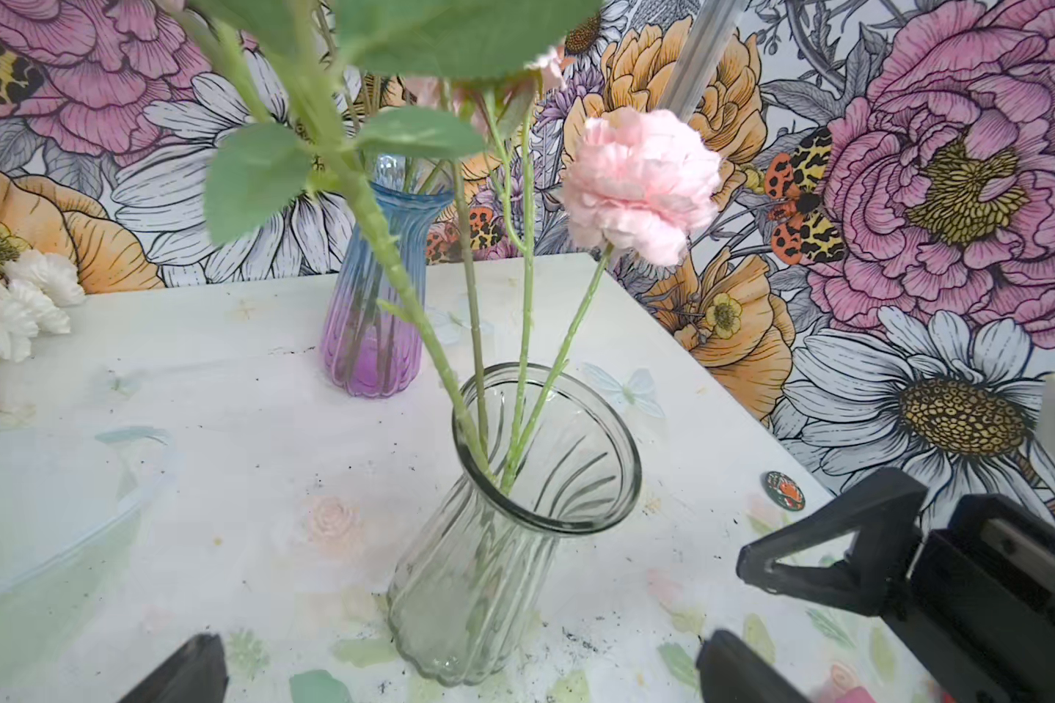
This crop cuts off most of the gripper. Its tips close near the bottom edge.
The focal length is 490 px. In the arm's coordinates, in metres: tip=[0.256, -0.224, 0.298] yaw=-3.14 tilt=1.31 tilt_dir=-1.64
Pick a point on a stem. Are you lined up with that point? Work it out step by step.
Stem: pixel (518, 446)
Where the gripper would land if lowered vertically: below the image
Error right in the image ≈ 0.061 m
Error up in the image ≈ 0.149 m
Image right, in the arm's axes = (cos(yaw), sin(yaw)) = (cos(-3.14), sin(-3.14)) = (-1.000, -0.002)
Image up, in the arm's axes = (-sin(yaw), cos(yaw)) = (0.002, -1.000)
Move = error right * image right + error up * image up = 0.061 * (-1.000, -0.002) + 0.149 * (0.002, -1.000) = (-0.061, -0.149) m
Goal = tip + move = (0.256, -0.224) + (-0.061, -0.149) = (0.195, -0.373) m
Length of the move = sqrt((-0.061)^2 + (-0.149)^2) = 0.161 m
Lined up (within 0.02 m)? 0.161 >= 0.02, so no
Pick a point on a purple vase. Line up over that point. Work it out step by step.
Purple vase: pixel (372, 345)
Where the gripper would land if lowered vertically: below the image
Error right in the image ≈ -0.031 m
Error up in the image ≈ 0.346 m
Image right, in the arm's axes = (cos(yaw), sin(yaw)) = (cos(-3.14), sin(-3.14)) = (-1.000, -0.002)
Image up, in the arm's axes = (-sin(yaw), cos(yaw)) = (0.002, -1.000)
Move = error right * image right + error up * image up = -0.031 * (-1.000, -0.002) + 0.346 * (0.002, -1.000) = (0.032, -0.346) m
Goal = tip + move = (0.256, -0.224) + (0.032, -0.346) = (0.288, -0.570) m
Length of the move = sqrt(0.032^2 + (-0.346)^2) = 0.347 m
Lined up already (within 0.02 m)? 0.347 >= 0.02, so no
